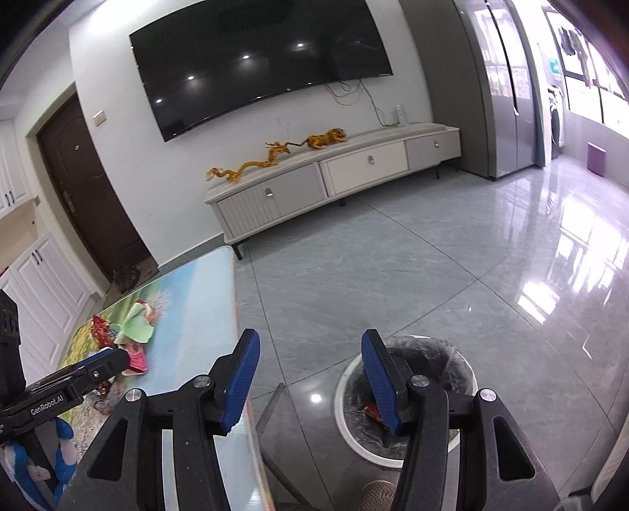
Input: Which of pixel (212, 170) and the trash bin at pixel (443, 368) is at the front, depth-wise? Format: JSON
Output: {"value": "trash bin at pixel (443, 368)"}
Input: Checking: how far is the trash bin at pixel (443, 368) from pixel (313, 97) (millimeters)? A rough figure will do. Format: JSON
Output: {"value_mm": 1588}
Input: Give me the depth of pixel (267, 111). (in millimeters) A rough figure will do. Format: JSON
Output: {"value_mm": 1220}
